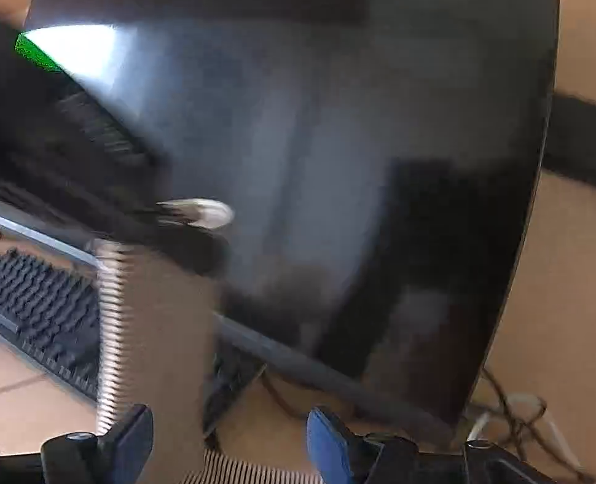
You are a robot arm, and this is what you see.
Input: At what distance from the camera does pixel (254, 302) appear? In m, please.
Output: 0.391 meters.
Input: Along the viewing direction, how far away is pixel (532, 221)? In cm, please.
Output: 44.3 centimeters.
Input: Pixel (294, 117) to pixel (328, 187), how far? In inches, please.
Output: 2.7 inches.
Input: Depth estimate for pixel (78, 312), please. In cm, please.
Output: 46.8 centimeters.
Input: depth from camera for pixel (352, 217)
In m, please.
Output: 0.348 meters.
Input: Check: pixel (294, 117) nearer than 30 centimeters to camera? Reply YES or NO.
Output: NO.
